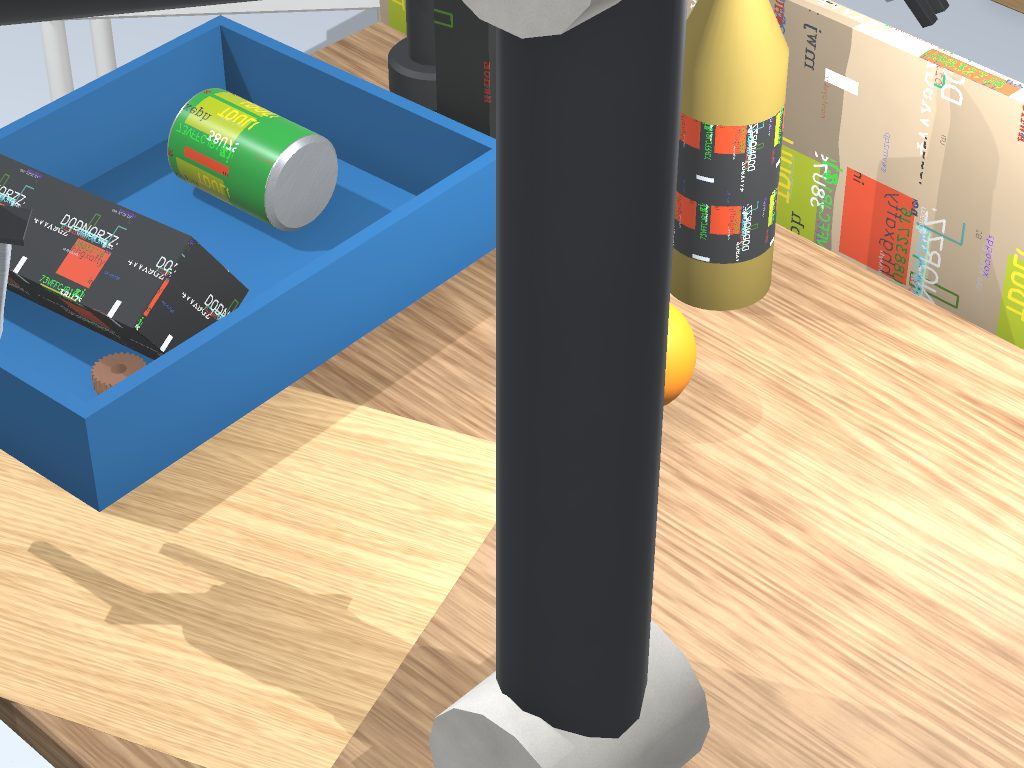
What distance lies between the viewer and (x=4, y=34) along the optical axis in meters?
3.398

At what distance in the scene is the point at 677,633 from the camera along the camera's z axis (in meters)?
1.336

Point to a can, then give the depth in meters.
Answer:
[252,159], 1.623 meters

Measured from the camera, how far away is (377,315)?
5.147 ft

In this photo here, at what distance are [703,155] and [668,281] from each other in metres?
0.640

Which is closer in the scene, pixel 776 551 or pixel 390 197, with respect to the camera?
pixel 776 551

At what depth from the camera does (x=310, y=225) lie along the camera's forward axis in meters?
1.668

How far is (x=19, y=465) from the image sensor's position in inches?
57.44

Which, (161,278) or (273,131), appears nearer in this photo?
(161,278)

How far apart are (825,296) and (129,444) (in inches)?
19.78

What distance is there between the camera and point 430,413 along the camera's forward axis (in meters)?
1.499

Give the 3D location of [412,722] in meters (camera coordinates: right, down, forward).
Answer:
(-0.056, 0.190, 1.281)

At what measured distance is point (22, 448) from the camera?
4.760 feet

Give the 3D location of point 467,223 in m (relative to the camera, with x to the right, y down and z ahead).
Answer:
(-0.031, -0.113, 1.608)

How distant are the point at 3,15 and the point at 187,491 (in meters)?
0.473

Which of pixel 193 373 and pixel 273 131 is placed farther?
pixel 273 131

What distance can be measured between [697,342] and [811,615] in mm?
273

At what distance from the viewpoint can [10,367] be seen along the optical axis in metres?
1.417
